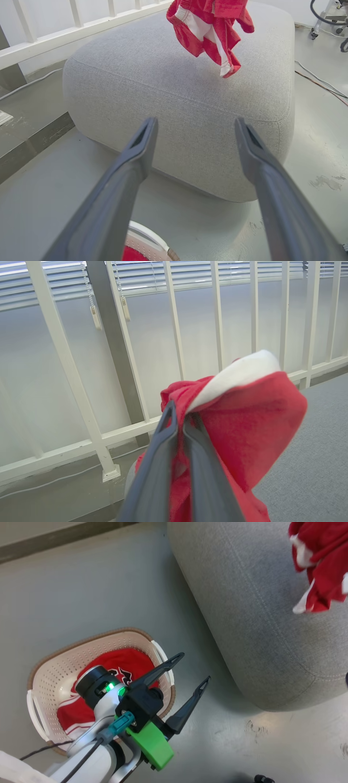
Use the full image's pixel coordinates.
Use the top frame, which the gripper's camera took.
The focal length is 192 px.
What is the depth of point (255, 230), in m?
0.49
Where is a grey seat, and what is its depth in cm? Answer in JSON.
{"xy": [173, 87], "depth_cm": 37.0}
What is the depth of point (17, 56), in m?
0.56
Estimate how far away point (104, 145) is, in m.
0.52
